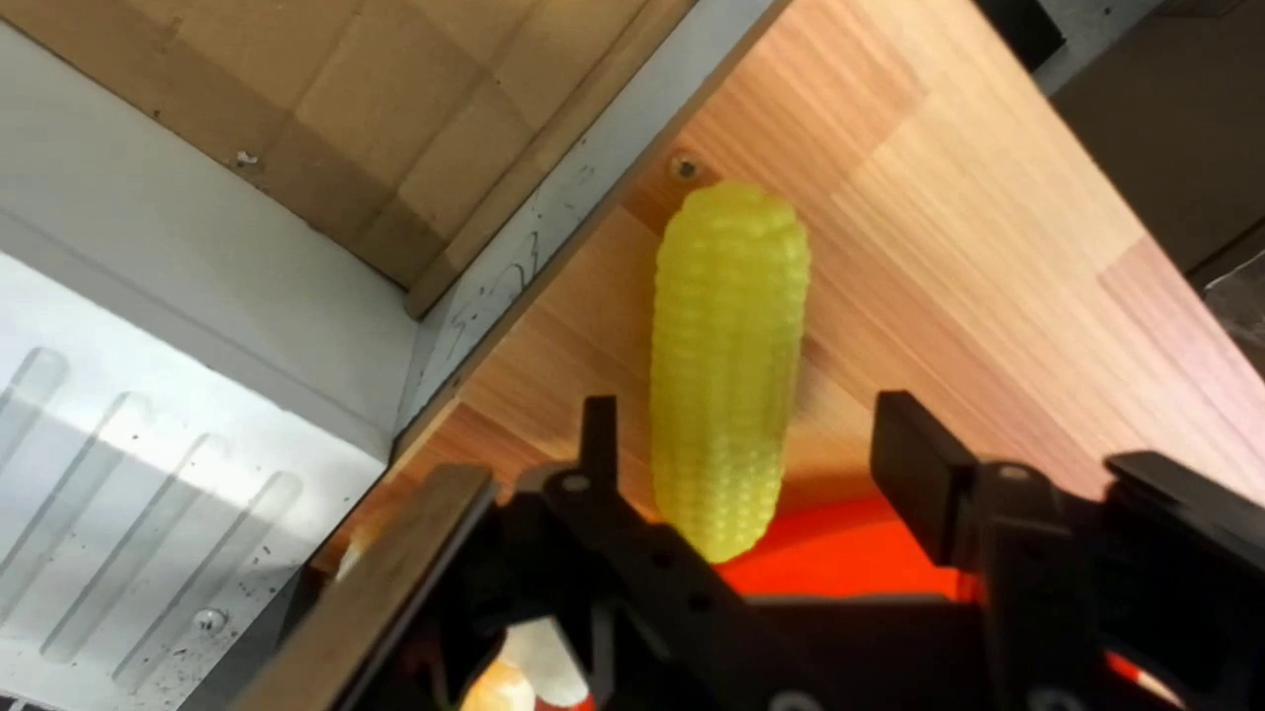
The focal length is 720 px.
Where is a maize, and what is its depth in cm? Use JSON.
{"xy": [730, 365], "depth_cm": 14.4}
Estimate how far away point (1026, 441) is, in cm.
20.0
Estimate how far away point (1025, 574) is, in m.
0.09
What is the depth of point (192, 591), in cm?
18.9
